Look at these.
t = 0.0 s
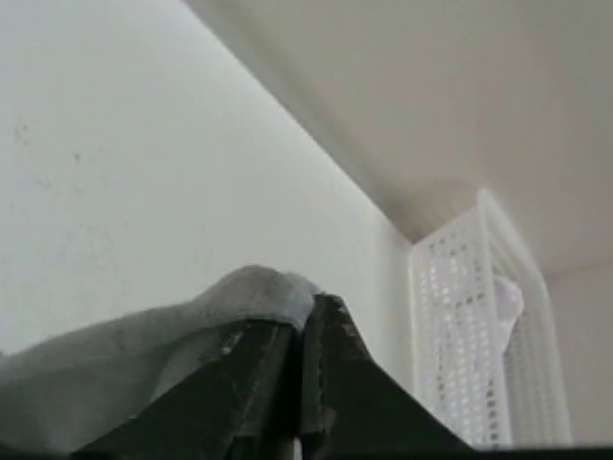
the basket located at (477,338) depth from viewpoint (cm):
92.7
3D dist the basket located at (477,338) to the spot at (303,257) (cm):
31.7
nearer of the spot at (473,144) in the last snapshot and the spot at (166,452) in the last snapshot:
spot at (166,452) in the last snapshot
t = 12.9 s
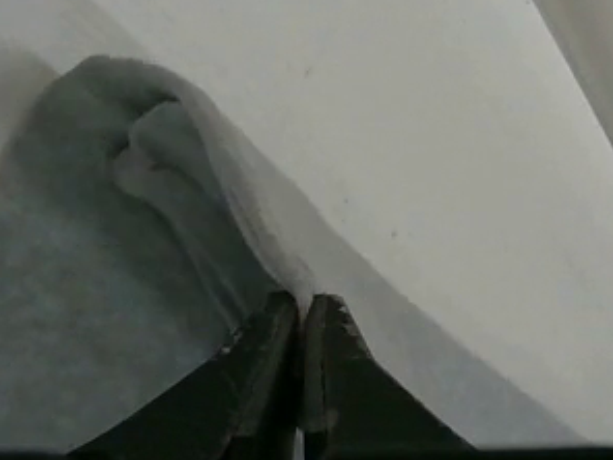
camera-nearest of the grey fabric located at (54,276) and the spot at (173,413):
spot at (173,413)
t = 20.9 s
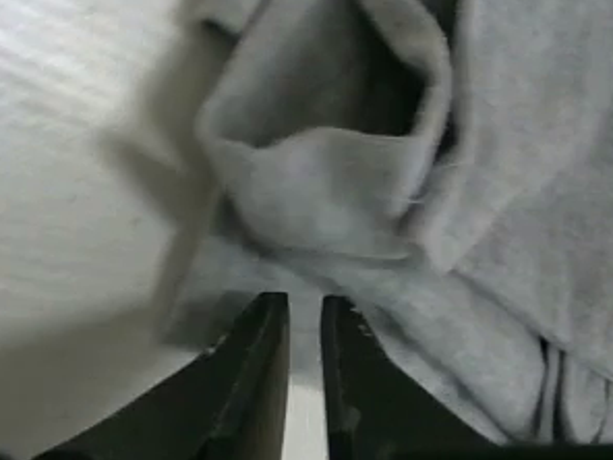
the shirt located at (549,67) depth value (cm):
18.5
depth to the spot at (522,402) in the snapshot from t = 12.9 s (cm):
48.6
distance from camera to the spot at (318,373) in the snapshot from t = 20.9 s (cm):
17.6
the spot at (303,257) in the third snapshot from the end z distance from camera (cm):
70.2
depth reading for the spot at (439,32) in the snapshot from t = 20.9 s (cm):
15.4
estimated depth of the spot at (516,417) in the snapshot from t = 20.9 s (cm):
20.9
